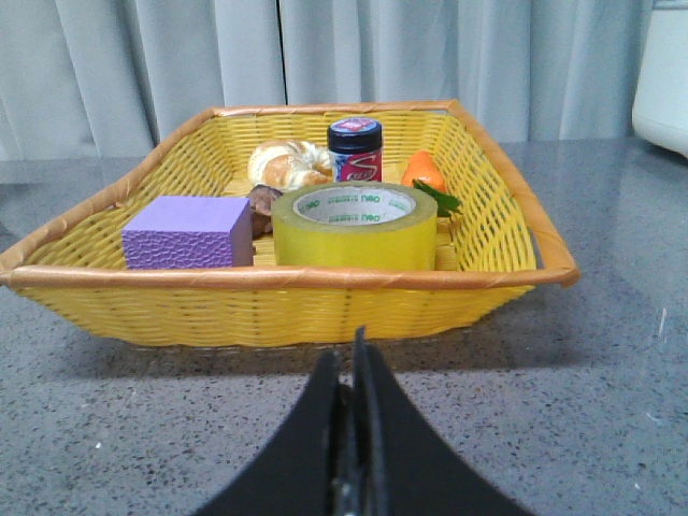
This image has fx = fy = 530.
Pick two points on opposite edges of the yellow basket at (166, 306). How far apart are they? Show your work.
Actual size ≈ 29.9 cm
Edges: (33, 232), (549, 218)
Size in the image = √((549 − 33)² + (232 − 218)²) = 516 px
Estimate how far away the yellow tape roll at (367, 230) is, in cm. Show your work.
Actual size ≈ 10.1 cm
Edges: (274, 221), (436, 227)
Size in the image = √((436 − 274)² + (227 − 221)²) = 162 px
Distance = focal length × actual size ÷ size in the image = 530 × 10.1 ÷ 162 = 33.0 cm
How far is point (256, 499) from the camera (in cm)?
6.4
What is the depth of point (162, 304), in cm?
27.6
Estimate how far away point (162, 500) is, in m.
0.211
